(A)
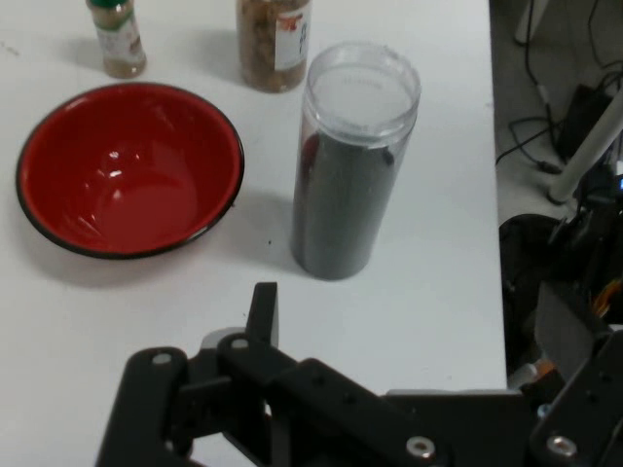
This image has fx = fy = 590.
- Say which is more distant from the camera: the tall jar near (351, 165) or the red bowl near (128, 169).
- the red bowl
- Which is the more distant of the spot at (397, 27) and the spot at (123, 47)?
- the spot at (397, 27)
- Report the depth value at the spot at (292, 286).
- approximately 443 mm
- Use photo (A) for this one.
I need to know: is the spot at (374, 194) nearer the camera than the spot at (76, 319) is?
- yes
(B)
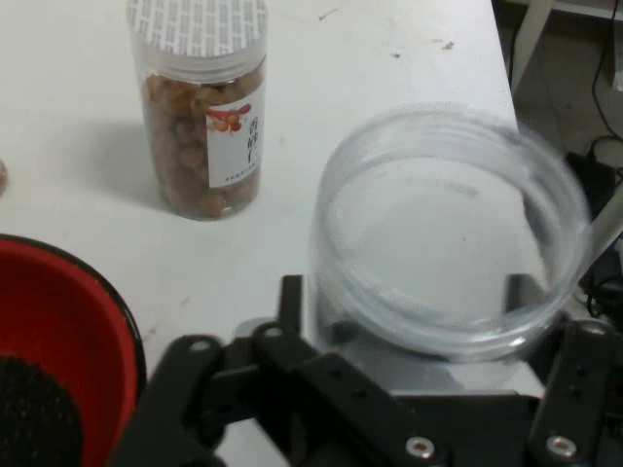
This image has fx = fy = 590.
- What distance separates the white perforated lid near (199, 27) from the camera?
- approximately 263 mm
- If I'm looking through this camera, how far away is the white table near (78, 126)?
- approximately 381 mm
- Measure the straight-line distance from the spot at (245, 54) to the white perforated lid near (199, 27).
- approximately 24 mm
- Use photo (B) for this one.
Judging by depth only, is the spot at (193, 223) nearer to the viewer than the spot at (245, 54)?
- no
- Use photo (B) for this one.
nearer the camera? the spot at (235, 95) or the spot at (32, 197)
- the spot at (235, 95)
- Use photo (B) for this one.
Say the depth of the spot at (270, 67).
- approximately 435 mm
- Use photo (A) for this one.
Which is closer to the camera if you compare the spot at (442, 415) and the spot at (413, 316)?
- the spot at (442, 415)
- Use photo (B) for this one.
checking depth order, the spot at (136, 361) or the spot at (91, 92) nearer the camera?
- the spot at (136, 361)
